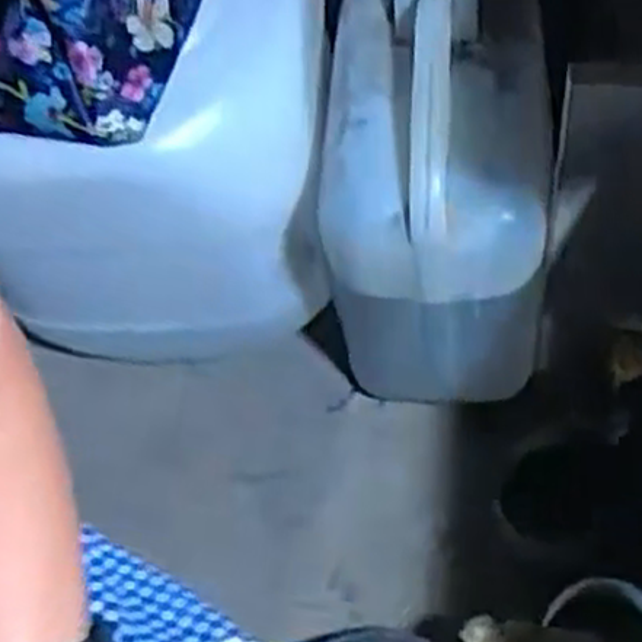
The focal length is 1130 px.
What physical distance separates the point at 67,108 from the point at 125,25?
60 millimetres

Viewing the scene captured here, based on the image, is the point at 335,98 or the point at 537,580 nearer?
the point at 335,98

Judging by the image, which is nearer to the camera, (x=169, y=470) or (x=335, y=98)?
(x=335, y=98)

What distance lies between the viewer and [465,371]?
0.889 meters

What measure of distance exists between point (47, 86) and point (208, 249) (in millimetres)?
174

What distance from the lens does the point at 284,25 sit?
785 mm

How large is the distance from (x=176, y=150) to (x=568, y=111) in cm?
27.4

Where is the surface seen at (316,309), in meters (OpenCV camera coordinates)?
(-0.003, -0.010, 0.920)

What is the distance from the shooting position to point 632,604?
30.51 inches

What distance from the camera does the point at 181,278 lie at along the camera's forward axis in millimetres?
814

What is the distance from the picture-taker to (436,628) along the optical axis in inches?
33.18

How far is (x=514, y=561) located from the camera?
84.4 cm

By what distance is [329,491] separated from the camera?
35.83 inches

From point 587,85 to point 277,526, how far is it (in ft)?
1.520

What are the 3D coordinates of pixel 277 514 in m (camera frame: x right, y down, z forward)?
(-0.033, 0.150, 0.907)

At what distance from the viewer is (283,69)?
783 mm

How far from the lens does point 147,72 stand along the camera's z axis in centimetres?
67.7

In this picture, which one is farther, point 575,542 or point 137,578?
point 575,542

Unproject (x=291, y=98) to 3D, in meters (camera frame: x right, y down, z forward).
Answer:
(-0.021, -0.157, 0.785)

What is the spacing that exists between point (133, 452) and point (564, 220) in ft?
1.377

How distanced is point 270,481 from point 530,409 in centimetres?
21.6

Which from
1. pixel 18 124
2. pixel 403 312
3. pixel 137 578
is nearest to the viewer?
pixel 137 578

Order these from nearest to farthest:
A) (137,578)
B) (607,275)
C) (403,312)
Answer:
(137,578) < (607,275) < (403,312)
